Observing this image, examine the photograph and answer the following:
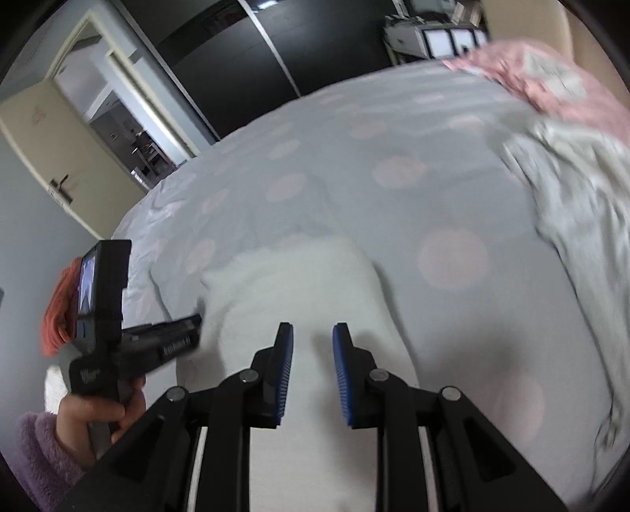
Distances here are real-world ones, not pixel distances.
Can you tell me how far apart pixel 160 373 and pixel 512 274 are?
41.8 centimetres

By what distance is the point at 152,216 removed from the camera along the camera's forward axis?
2.010 ft

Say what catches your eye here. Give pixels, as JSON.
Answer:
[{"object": "orange cloth", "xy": [59, 311]}]

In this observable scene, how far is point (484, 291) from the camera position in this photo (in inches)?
6.47

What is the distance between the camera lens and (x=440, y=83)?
0.384 metres

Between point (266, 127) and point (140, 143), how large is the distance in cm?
371.8

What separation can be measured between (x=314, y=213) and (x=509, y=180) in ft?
0.826

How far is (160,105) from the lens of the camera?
1.164 m

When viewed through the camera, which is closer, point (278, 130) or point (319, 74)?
point (278, 130)

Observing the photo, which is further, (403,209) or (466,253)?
(403,209)

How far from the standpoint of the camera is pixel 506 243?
17.3 centimetres

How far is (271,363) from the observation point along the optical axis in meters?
0.088

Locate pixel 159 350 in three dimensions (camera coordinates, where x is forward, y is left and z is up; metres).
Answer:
(0.144, 0.110, -0.060)

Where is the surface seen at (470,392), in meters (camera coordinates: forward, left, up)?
(0.131, -0.115, -0.090)

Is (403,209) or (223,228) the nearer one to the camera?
(403,209)

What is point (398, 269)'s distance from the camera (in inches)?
8.29

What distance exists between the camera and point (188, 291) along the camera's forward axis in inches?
12.82

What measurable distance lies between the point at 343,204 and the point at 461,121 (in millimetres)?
260
